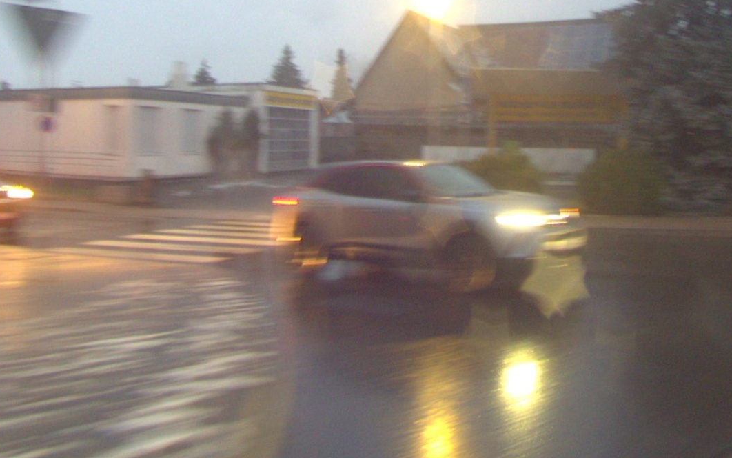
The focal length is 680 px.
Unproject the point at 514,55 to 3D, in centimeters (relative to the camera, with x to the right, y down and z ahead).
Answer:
(1019, -1144, 4614)

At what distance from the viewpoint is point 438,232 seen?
798 centimetres

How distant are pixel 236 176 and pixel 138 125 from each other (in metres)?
4.77

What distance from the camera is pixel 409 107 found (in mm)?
43624

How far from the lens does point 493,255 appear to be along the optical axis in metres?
7.56

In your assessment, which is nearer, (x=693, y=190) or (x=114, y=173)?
(x=693, y=190)

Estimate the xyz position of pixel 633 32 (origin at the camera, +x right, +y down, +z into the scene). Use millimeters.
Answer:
(7254, -5128, 18224)

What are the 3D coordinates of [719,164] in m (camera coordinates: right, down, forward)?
(8.54, -1.51, 16.59)

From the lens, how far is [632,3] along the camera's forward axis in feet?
62.0

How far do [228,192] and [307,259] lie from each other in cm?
1504

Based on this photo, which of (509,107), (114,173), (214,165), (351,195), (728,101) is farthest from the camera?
(214,165)

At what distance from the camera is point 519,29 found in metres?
47.7

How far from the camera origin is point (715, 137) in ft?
54.0

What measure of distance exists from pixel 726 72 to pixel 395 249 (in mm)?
11319

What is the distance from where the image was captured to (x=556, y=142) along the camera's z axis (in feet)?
118

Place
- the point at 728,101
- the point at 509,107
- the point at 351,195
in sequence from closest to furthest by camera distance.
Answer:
the point at 351,195 < the point at 728,101 < the point at 509,107

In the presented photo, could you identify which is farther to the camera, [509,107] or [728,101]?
[509,107]

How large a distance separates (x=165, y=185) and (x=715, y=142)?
17.5 metres

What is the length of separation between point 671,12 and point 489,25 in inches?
1310

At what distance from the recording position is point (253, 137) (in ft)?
98.3

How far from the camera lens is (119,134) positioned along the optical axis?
82.2 feet

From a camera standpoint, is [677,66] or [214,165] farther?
[214,165]

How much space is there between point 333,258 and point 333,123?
36107 millimetres
